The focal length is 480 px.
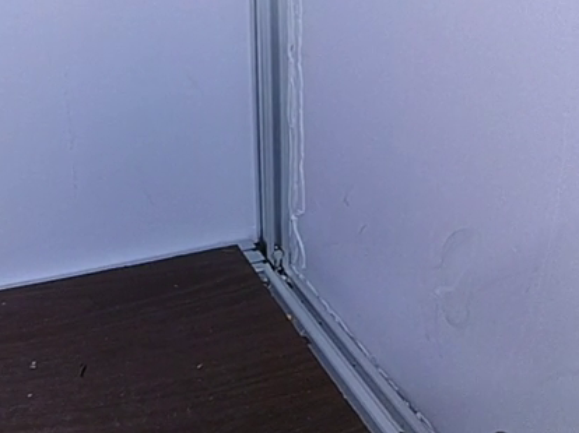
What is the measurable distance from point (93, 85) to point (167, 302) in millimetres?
220

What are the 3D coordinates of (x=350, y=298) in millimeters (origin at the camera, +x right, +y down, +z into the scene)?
(57, 76, 438)

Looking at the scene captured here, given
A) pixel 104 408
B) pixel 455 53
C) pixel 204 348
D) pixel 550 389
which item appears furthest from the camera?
pixel 204 348

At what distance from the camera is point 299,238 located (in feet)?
1.686

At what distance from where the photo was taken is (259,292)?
43.8cm

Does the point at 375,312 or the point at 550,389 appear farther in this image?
the point at 375,312

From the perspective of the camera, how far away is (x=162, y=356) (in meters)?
0.354

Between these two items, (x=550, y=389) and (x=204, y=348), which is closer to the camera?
(x=550, y=389)

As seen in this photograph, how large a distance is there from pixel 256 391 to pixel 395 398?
0.124 m

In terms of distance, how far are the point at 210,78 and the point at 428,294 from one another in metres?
0.301

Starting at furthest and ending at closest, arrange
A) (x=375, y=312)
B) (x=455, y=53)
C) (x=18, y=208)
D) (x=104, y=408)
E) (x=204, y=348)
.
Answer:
(x=18, y=208), (x=375, y=312), (x=204, y=348), (x=104, y=408), (x=455, y=53)

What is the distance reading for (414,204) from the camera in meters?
0.325

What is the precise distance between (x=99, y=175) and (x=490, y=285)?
1.232 ft

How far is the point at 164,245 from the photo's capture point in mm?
514

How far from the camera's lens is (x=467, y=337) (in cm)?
29.1

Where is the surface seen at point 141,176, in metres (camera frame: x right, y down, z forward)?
(-0.153, -0.041, 0.476)

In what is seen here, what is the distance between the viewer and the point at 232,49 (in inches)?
18.33

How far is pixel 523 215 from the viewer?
23.5 centimetres

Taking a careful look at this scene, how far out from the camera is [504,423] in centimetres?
26.2

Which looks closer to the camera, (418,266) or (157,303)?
(418,266)

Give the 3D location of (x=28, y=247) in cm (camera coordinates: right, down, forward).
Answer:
(-27.5, 3.3, 44.9)

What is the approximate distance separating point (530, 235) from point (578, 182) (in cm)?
4.4

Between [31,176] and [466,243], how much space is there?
1.305ft
